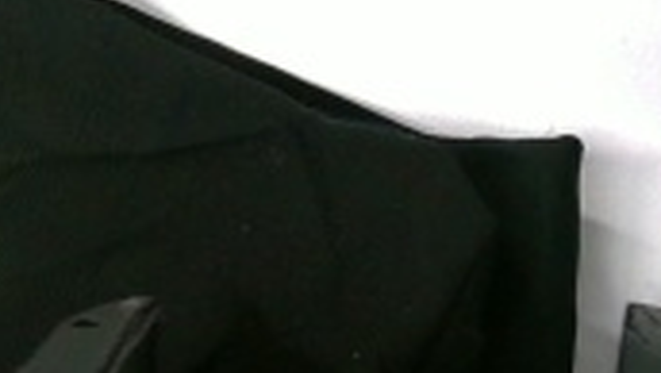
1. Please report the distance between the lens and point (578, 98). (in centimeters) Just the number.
12.1
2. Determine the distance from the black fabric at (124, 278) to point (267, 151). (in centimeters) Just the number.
3.2
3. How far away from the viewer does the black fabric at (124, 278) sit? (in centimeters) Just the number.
13.5
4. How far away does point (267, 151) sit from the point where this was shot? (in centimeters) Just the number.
12.7
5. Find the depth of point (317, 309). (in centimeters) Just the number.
10.8
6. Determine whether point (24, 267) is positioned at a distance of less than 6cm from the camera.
no
